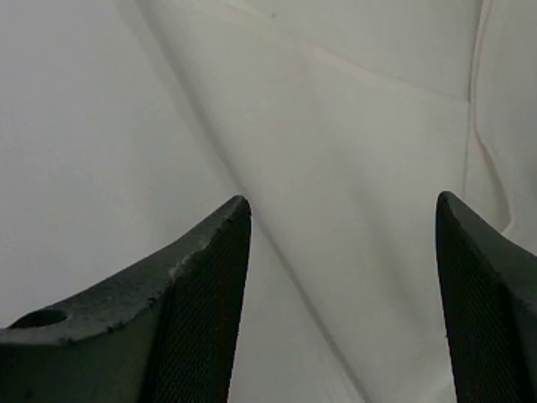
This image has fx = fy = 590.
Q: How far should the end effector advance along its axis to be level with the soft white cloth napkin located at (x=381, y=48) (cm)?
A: 16.6 centimetres
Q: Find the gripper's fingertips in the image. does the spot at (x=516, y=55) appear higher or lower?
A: higher
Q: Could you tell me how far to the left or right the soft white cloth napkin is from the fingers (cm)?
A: 2.3 centimetres right
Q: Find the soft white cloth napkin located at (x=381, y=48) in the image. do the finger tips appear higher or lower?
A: lower
